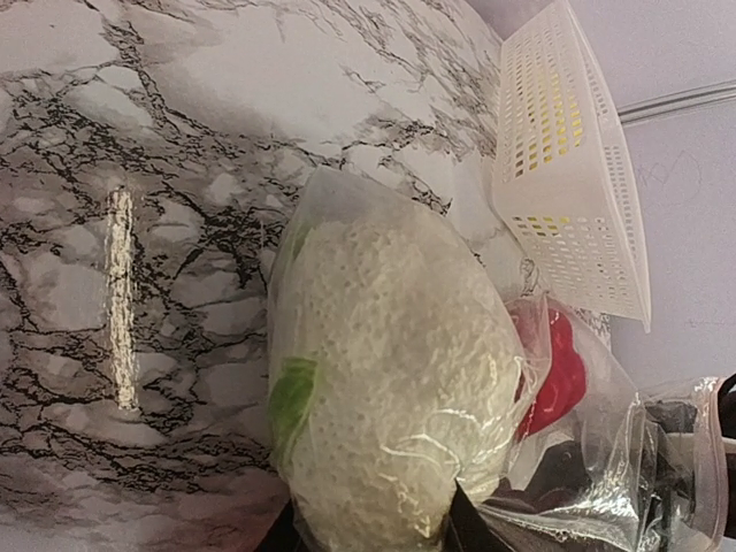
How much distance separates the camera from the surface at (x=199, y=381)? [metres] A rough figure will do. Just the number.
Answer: 0.12
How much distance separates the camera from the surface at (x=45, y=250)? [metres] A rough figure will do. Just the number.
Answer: 0.09
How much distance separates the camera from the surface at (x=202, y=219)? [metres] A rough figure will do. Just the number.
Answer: 0.13
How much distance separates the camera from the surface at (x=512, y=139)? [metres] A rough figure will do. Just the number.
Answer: 0.30
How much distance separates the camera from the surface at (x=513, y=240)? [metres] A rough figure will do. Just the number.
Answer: 0.33
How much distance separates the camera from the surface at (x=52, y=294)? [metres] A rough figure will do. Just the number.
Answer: 0.09
